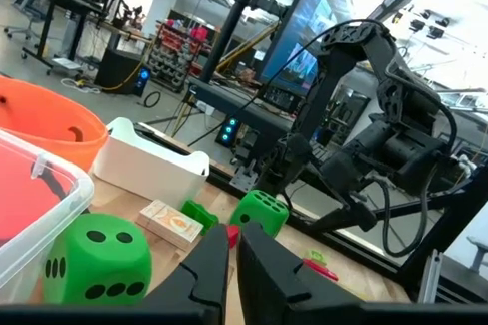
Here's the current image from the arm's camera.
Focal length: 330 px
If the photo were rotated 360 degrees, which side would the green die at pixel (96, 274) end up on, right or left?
left
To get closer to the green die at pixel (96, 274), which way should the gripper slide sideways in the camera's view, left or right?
left
